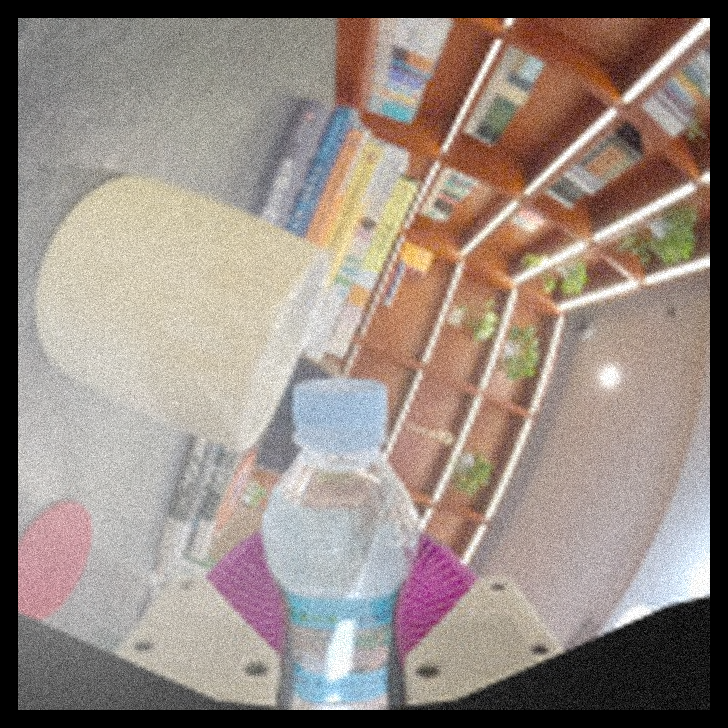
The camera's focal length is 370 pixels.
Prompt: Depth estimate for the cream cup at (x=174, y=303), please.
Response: Approx. 90 millimeters.

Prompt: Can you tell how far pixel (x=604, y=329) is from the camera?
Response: Approx. 2098 millimeters.

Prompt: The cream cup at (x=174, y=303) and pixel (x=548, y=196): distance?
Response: Approx. 1890 millimeters.

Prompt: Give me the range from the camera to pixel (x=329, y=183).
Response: Approx. 278 millimeters.

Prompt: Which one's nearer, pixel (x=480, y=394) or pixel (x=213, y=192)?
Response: Pixel (x=213, y=192).

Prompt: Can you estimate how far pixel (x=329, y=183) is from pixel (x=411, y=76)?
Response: Approx. 1301 millimeters.

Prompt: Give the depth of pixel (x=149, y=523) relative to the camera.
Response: Approx. 284 millimeters.

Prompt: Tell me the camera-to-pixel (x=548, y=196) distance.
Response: Approx. 1518 millimeters.

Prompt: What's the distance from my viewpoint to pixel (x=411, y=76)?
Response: Approx. 1118 millimeters.

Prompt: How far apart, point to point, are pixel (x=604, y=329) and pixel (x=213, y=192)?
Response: Approx. 2550 millimeters.

